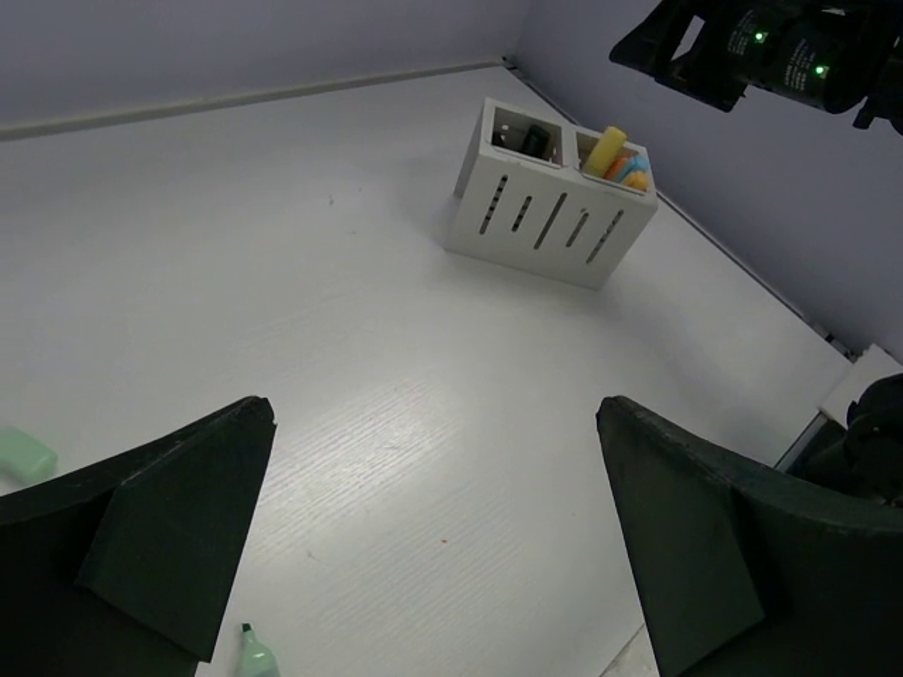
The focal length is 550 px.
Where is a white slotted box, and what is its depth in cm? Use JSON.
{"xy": [546, 219], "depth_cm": 56.7}
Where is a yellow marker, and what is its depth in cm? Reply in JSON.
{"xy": [613, 140], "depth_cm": 57.8}
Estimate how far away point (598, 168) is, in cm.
59.2
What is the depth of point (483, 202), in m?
0.56
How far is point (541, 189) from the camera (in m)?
0.54
